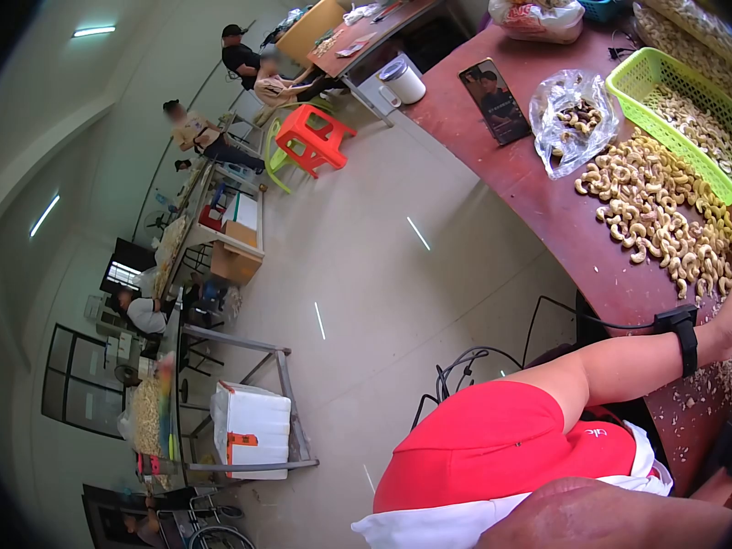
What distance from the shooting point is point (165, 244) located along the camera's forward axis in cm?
232.1

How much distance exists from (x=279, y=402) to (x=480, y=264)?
1135 mm

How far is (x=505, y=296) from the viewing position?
879 millimetres

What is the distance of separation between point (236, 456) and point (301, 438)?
0.369 m

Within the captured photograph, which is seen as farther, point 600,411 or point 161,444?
point 161,444

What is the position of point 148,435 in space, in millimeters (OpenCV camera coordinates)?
(-942, 681, 780)

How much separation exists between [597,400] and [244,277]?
2590 millimetres

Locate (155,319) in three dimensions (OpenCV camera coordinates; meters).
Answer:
(-1.884, 0.391, 1.971)

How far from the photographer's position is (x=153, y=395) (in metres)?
0.909

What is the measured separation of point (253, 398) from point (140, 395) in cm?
57.9

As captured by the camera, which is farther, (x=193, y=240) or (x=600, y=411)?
(x=193, y=240)

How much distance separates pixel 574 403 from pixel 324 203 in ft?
6.338

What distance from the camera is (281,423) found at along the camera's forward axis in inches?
48.18

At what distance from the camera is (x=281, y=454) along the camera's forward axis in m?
1.146

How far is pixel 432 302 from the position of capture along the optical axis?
3.621 ft

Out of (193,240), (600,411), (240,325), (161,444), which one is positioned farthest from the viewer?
(240,325)

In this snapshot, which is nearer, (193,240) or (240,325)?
(193,240)

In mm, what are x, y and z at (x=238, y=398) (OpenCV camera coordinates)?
(-603, 580, 1135)

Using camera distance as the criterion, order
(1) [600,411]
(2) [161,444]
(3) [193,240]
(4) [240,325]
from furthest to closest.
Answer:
(4) [240,325], (3) [193,240], (2) [161,444], (1) [600,411]

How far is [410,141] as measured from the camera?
1554mm

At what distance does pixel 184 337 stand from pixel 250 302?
2.346ft

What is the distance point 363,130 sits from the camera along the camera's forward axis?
1.923m

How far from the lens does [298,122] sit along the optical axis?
1649 mm
